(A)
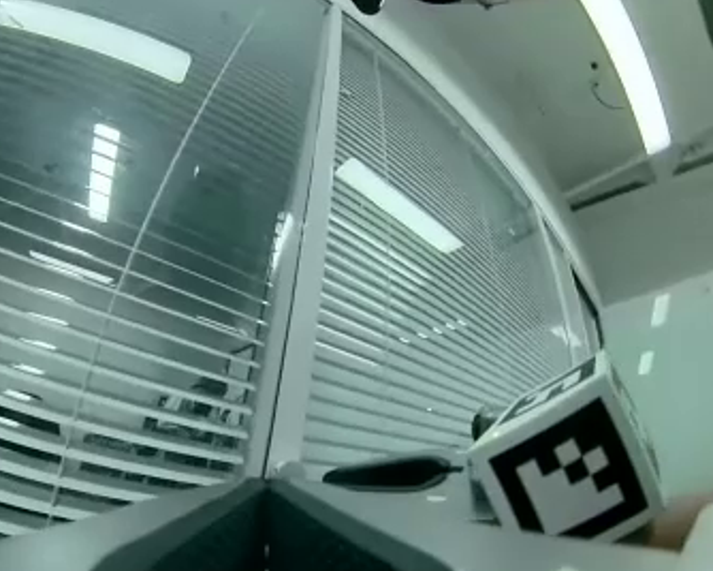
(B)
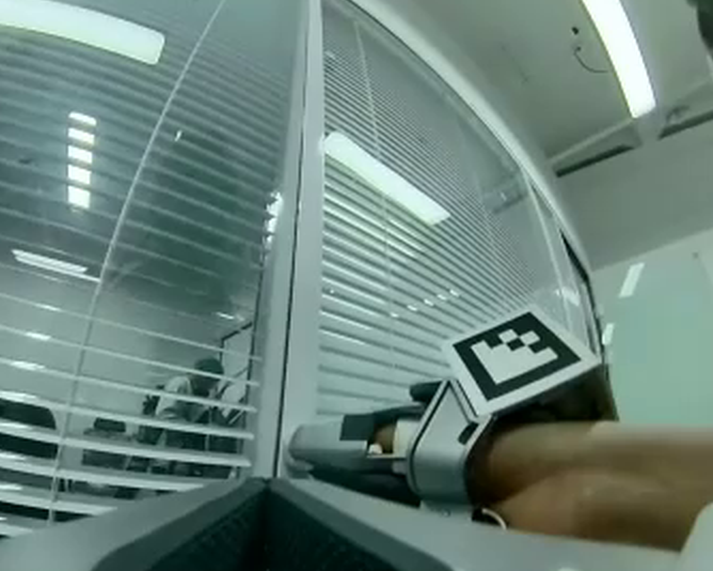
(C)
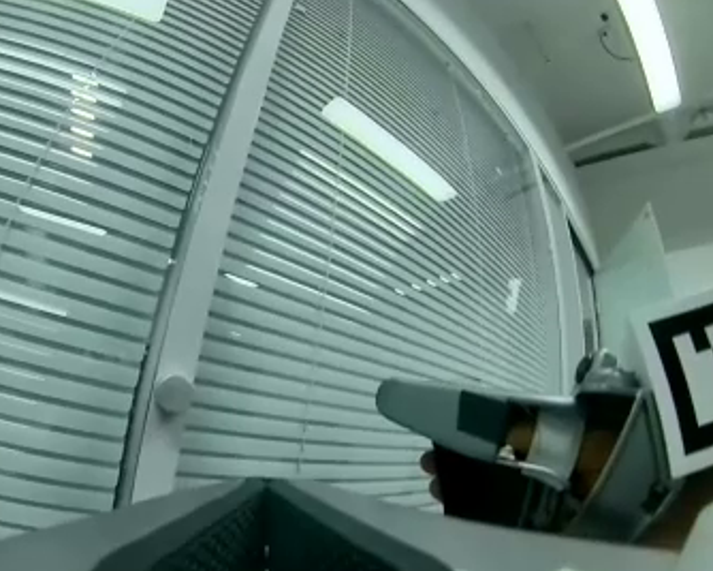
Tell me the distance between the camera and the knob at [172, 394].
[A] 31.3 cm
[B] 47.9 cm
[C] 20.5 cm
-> C
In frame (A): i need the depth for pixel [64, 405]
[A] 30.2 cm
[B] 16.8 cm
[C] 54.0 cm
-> B
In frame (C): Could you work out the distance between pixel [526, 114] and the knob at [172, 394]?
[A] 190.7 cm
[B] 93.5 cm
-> A
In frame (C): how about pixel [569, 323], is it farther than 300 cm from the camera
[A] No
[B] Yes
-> A
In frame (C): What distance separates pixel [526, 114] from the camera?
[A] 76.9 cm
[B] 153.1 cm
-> B
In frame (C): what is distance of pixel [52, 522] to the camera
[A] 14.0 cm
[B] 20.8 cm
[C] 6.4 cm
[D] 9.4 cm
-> A
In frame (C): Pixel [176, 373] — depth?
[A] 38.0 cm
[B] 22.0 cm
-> B
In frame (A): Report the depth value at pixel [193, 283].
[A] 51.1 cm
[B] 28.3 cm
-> B
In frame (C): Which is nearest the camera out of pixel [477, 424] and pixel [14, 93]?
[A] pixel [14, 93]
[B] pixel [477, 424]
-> B
